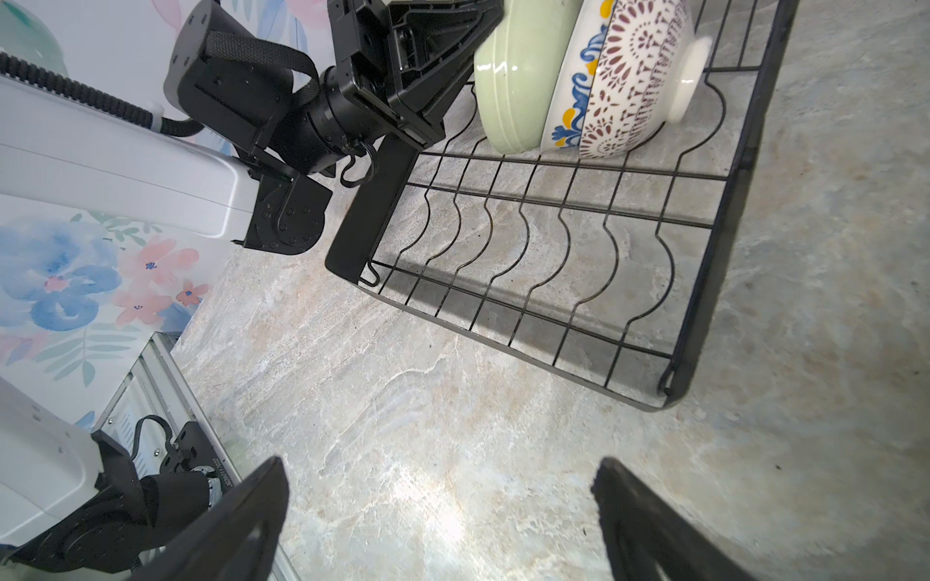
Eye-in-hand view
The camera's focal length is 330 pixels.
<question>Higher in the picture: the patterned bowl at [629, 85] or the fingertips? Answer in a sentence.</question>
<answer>In the picture, the patterned bowl at [629, 85] appears higher than the fingertips.</answer>
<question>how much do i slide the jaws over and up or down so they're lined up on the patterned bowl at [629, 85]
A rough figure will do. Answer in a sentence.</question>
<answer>The end effector points straight at the patterned bowl at [629, 85] after shifting 12 centimetres right and 10 centimetres up.</answer>
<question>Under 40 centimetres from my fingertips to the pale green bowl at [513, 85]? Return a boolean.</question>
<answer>True</answer>
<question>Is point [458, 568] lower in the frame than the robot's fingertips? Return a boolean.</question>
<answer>True.</answer>
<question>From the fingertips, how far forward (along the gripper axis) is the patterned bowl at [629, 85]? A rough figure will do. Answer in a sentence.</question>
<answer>The fingertips would come level with the patterned bowl at [629, 85] after a forward move of 19 centimetres.</answer>
